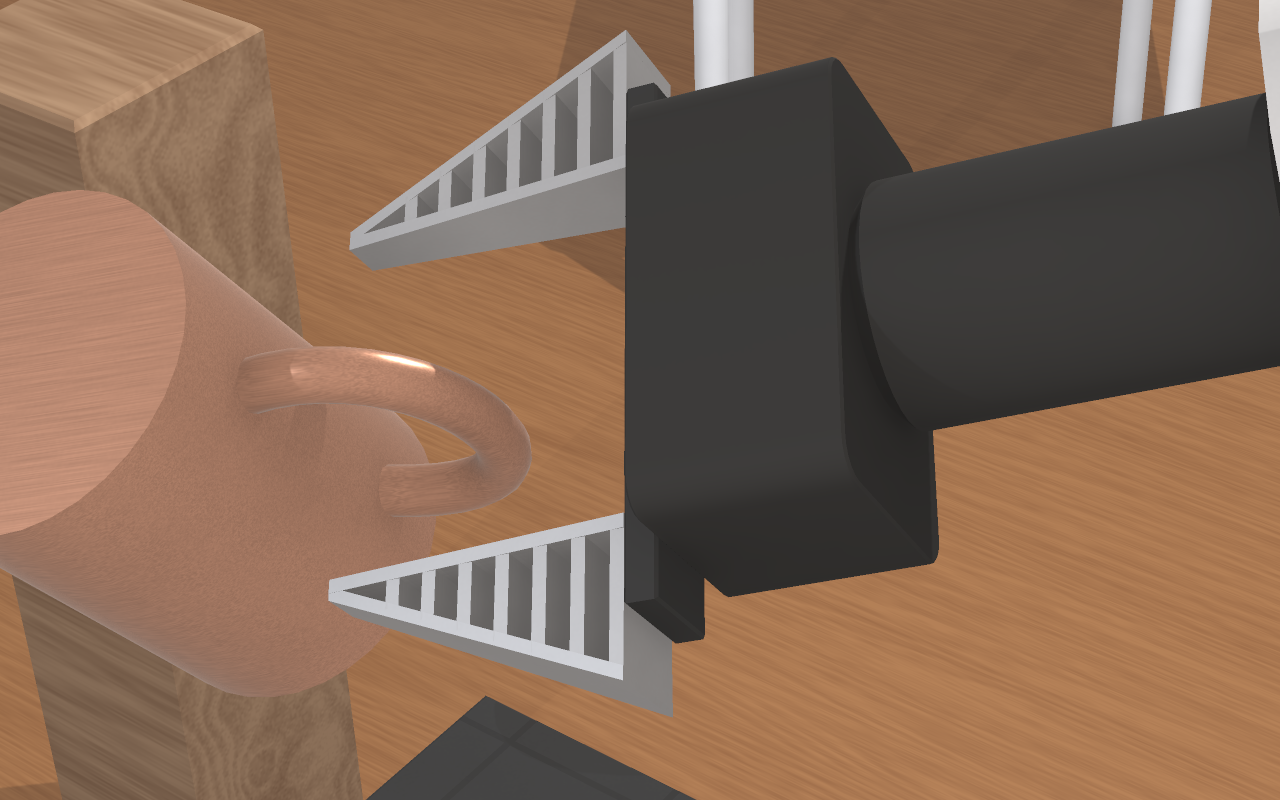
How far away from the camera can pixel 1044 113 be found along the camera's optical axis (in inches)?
98.22

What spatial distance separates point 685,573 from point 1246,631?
1502 mm

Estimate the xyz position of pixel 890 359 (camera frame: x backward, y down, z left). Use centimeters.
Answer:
(-39.3, -0.6, -3.9)

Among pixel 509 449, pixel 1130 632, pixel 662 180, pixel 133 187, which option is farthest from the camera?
pixel 1130 632

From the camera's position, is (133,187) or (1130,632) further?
(1130,632)

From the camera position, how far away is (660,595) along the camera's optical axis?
1.306ft

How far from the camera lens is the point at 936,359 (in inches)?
15.39

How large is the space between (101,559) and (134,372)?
0.112ft

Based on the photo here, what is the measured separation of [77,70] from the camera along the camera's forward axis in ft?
4.256

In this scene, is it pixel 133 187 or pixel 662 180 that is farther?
pixel 133 187

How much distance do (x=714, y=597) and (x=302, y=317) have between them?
0.541 meters

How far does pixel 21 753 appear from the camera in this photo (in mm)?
1772

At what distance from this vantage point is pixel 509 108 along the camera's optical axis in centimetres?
253.8

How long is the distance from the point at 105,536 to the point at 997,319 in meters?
0.154

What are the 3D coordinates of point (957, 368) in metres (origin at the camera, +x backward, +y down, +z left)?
(-0.391, -0.005, -0.050)

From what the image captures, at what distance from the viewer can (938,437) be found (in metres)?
2.050

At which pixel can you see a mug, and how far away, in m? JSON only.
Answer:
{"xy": [211, 451], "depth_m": 0.425}

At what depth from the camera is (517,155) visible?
449mm
